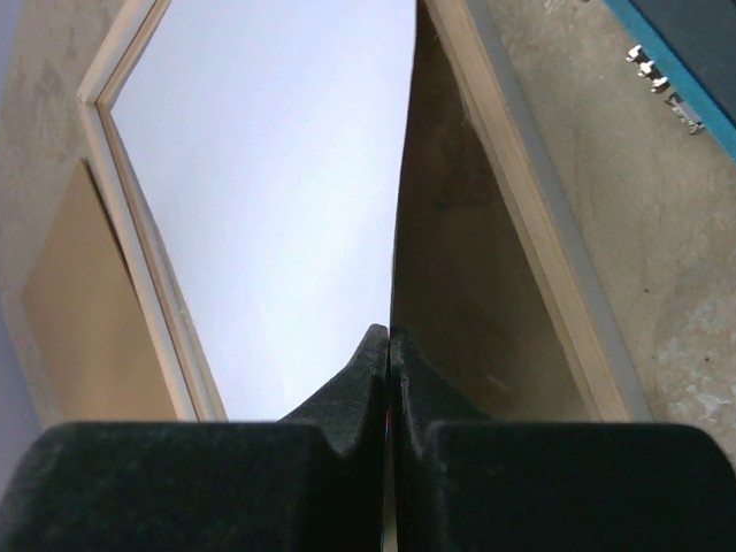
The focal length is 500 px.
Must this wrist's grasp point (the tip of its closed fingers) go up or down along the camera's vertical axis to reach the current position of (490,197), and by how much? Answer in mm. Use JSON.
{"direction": "up", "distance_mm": 52}

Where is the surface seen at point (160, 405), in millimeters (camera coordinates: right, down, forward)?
(-184, 115, 452)

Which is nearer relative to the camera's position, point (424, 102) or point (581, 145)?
point (581, 145)

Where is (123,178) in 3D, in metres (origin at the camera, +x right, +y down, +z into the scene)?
(-0.207, -0.082, 0.435)

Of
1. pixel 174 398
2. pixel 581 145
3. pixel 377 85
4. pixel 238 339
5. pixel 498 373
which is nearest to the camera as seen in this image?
pixel 581 145

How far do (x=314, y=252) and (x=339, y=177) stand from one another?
0.047 metres

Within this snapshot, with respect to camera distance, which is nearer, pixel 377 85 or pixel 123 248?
pixel 377 85

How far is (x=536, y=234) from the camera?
0.201 metres

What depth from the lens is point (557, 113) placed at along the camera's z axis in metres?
0.189

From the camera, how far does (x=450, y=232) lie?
0.753 ft

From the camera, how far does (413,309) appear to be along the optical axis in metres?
0.249

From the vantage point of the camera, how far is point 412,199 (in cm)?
24.0

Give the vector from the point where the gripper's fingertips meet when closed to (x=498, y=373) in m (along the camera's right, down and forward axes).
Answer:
(0.053, 0.026, 0.074)

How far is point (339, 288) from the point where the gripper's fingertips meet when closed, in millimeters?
135

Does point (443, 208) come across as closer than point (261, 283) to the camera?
Yes

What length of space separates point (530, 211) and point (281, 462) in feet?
0.617

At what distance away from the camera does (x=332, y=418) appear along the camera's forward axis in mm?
80

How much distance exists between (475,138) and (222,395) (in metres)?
0.275

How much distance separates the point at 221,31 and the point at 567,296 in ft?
0.869

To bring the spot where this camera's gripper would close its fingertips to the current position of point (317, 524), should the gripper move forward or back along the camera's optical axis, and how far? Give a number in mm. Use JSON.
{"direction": "back", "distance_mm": 110}

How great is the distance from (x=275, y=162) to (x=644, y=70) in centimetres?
21.2

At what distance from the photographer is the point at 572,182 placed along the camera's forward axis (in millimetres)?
189

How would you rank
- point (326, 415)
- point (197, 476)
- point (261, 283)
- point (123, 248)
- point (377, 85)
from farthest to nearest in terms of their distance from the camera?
point (123, 248) > point (261, 283) > point (377, 85) > point (326, 415) > point (197, 476)

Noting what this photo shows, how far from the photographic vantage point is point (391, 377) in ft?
0.339

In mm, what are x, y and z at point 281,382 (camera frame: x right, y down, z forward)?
(-57, 70, 332)

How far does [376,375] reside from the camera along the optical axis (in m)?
0.102

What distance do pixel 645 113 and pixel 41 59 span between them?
22.37 inches
